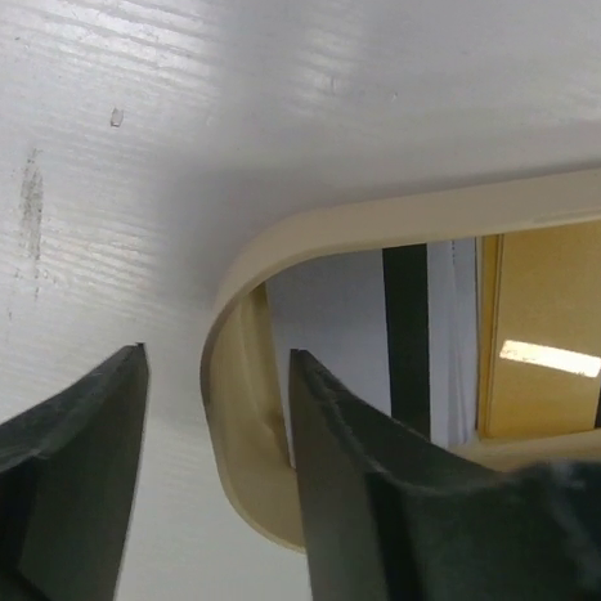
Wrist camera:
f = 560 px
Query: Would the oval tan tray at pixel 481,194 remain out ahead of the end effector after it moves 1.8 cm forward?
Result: Yes
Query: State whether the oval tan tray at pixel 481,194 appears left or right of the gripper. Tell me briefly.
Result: Right, judging by the image.
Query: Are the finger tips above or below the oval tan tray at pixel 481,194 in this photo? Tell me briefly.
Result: The finger tips appear below the oval tan tray at pixel 481,194 in the photo.
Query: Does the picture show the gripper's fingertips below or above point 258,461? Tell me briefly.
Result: In the picture, the gripper's fingertips are above point 258,461.
